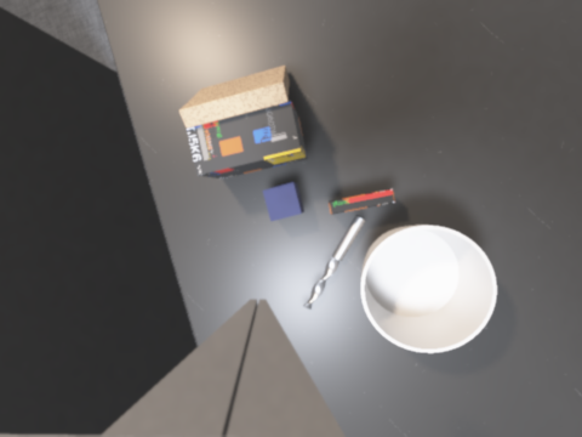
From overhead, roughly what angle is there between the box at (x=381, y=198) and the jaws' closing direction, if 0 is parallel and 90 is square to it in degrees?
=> 12
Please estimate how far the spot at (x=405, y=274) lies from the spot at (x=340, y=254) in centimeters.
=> 6
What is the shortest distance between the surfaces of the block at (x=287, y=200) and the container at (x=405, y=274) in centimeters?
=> 7
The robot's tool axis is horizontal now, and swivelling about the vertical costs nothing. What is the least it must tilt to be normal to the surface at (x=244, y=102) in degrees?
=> 59
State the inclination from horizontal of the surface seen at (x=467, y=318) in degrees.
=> 85
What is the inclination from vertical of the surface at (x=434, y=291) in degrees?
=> 90
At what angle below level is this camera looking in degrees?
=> 81
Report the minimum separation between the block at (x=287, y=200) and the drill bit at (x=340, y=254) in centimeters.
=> 4
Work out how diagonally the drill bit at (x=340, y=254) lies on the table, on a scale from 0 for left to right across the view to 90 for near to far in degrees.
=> 60
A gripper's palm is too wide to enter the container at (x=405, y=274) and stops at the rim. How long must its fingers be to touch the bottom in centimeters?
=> 5
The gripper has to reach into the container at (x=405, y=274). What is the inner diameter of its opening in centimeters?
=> 9
